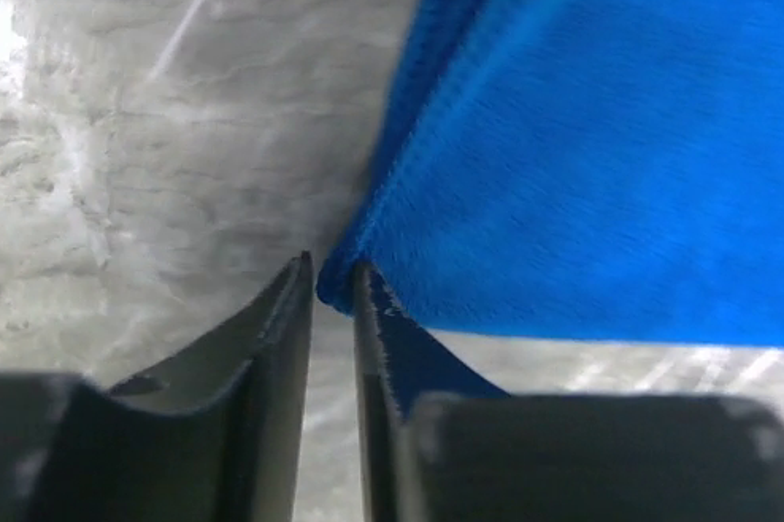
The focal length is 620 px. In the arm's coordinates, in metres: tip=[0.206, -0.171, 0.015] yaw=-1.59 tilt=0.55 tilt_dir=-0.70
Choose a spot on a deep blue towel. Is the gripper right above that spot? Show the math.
Deep blue towel: at (621, 154)
Where the gripper would land: (325, 261)
Gap right in the picture ≈ 0.079 m
Gap up in the picture ≈ 0.022 m
Picture right, in the arm's axes = (cos(yaw), sin(yaw)) = (cos(-1.59), sin(-1.59)) = (-0.019, -1.000)
Picture up, in the arm's axes = (-sin(yaw), cos(yaw)) = (1.000, -0.019)
Move = gap right · picture right + gap up · picture up = 0.079 · (-0.019, -1.000) + 0.022 · (1.000, -0.019) = (0.020, -0.079) m
New position = tip + move = (0.206, -0.171) + (0.020, -0.079) = (0.226, -0.250) m
Length of the move = √(0.020² + (-0.079)²) = 0.081 m
Lined up (within 0.02 m)? 0.081 ≥ 0.02, so no
